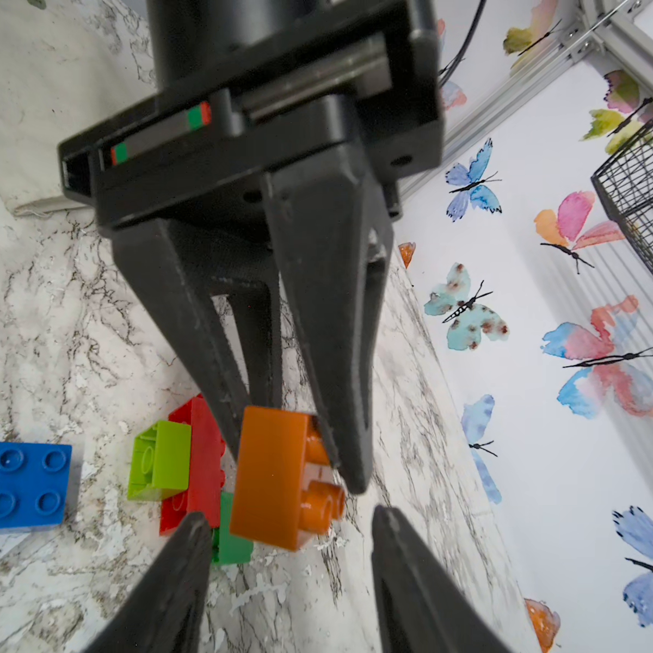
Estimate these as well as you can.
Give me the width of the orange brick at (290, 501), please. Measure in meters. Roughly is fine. 0.03 meters
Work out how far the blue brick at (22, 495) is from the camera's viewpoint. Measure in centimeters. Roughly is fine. 15 centimeters
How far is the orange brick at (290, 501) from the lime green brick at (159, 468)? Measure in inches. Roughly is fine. 5 inches
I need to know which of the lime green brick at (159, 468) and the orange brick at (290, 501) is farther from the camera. The lime green brick
